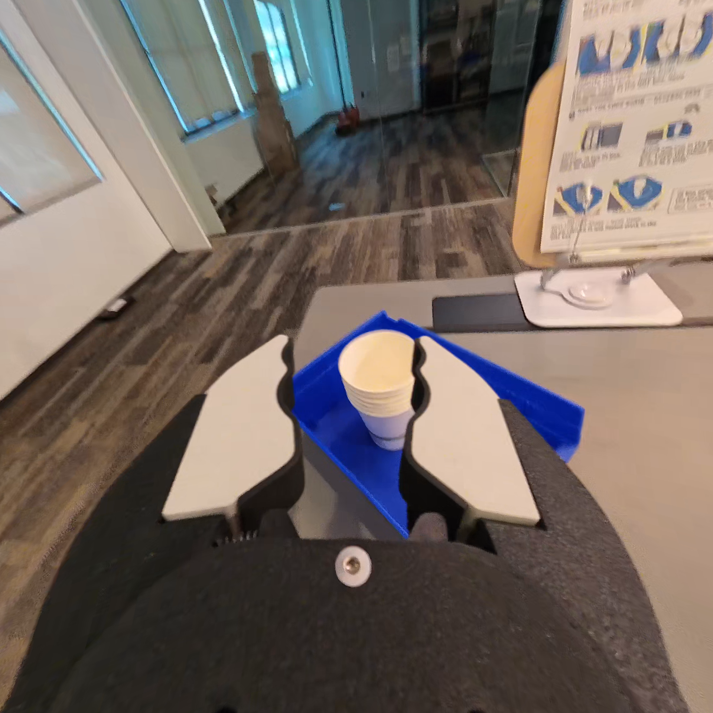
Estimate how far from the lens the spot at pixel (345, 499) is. ~377 millimetres.
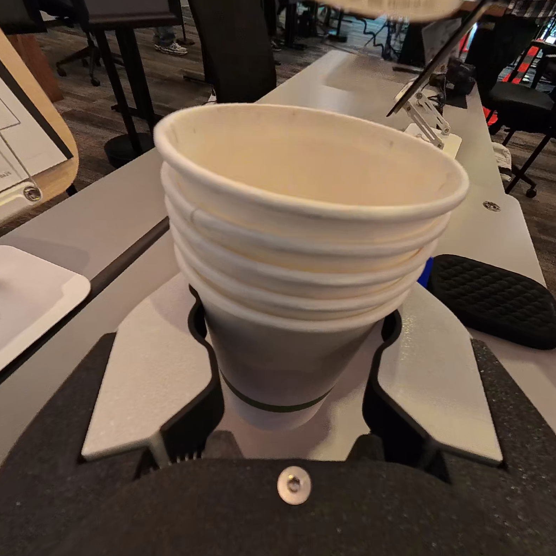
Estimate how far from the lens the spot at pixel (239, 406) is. ~136 millimetres.
